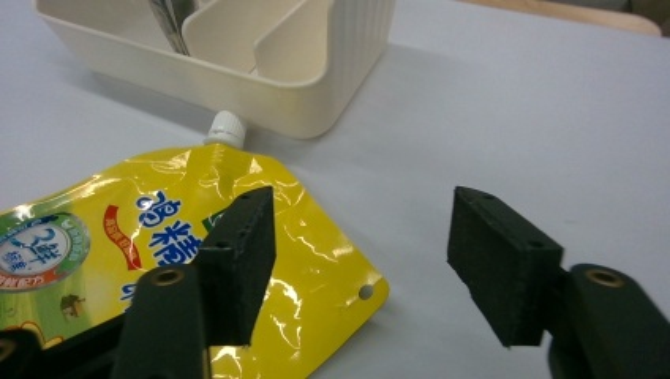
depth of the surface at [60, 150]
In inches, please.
8.7
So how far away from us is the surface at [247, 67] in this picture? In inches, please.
9.8
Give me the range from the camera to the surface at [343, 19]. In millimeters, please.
164
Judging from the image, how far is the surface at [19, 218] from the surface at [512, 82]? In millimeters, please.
303
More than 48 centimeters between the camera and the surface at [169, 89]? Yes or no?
No
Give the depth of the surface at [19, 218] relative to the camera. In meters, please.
0.166
